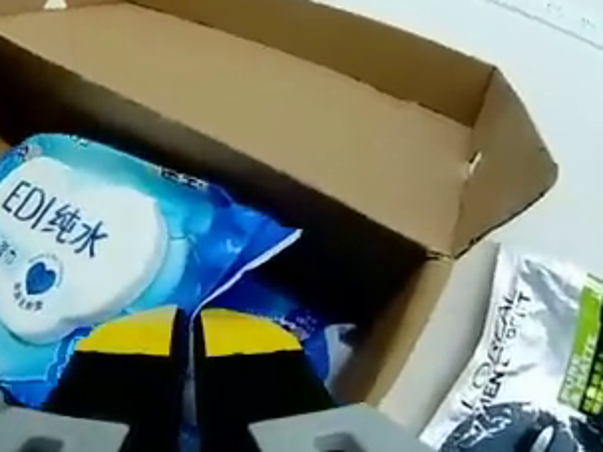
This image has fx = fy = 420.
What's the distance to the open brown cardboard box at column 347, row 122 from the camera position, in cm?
~18.5 cm

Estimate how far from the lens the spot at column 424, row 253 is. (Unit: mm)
~119 mm

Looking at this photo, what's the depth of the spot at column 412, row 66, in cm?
~23.6 cm

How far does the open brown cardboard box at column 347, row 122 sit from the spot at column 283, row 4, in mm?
~121 mm

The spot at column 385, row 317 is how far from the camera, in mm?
~130 mm

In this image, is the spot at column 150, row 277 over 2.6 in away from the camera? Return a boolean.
true

